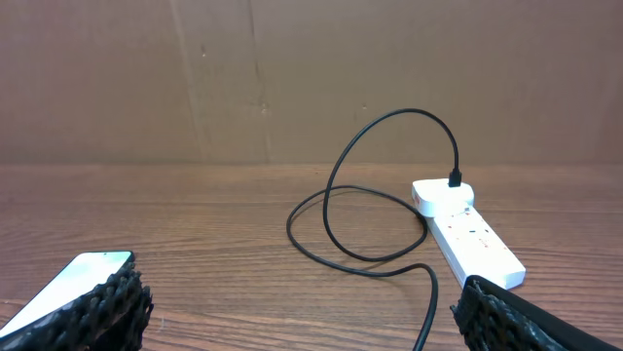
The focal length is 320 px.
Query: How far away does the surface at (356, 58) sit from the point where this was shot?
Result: 55.2 centimeters
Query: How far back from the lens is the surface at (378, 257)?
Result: 37.5 centimeters
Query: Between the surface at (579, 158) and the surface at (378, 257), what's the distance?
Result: 47.5 centimeters
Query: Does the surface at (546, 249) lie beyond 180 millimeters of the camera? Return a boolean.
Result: True
